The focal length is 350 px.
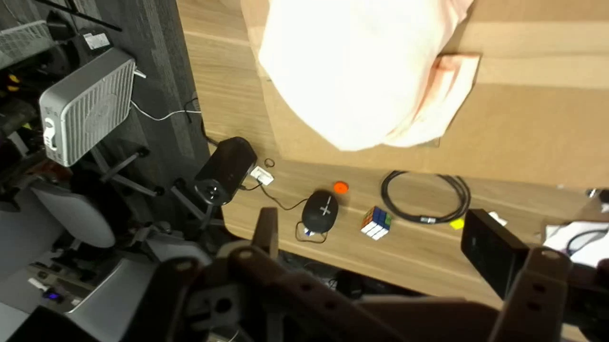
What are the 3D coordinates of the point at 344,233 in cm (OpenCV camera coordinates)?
(12.8, 20.0, 114.7)

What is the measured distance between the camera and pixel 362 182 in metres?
0.959

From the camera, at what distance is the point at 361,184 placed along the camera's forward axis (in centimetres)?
96.7

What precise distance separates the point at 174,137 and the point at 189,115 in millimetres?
277

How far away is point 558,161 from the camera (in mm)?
430

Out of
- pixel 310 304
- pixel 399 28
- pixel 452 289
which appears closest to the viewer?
pixel 310 304

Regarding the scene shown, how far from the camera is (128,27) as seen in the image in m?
1.769

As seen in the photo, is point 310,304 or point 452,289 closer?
point 310,304

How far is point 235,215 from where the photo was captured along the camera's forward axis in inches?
49.52

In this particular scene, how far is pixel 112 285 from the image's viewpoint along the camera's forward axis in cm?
205.8

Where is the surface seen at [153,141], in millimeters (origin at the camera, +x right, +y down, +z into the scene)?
(-1034, -215, 2378)

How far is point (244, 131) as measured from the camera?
950mm

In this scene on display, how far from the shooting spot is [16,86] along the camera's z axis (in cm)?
207.1

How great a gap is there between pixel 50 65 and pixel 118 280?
4.390ft

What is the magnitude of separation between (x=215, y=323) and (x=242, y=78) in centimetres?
77.4

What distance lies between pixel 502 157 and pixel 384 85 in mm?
212

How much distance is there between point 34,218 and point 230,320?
2678 mm

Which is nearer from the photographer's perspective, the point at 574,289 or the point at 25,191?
the point at 574,289

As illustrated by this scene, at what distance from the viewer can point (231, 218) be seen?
127.5cm

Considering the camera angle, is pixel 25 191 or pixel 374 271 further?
pixel 25 191

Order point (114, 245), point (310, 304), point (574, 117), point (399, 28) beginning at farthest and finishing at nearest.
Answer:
point (114, 245) → point (574, 117) → point (399, 28) → point (310, 304)

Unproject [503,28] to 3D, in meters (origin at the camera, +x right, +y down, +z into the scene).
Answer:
(0.198, -0.145, 0.350)

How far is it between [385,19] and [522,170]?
0.282m
